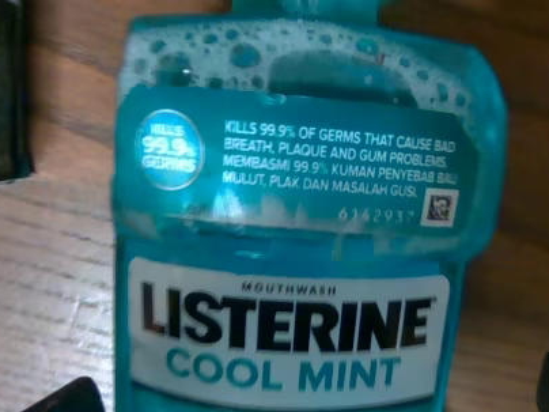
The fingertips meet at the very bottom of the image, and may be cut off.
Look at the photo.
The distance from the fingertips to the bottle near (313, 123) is 6.0 cm.
